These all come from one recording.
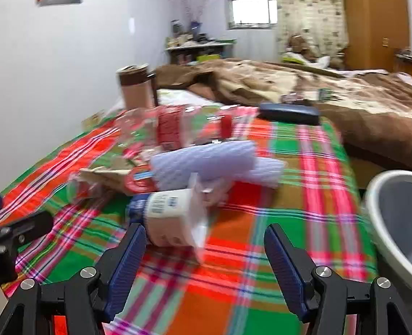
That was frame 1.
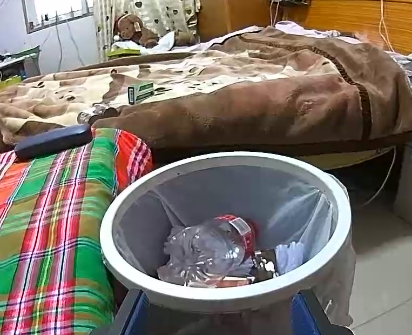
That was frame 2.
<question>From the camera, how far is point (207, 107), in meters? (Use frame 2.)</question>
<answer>0.812</answer>
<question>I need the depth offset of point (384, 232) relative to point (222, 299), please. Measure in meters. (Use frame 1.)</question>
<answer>0.025</answer>
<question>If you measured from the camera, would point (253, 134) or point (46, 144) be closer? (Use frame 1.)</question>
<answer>point (253, 134)</answer>
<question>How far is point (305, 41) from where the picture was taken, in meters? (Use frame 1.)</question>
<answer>2.132</answer>
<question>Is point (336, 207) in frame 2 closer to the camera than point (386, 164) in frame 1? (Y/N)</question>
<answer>Y</answer>
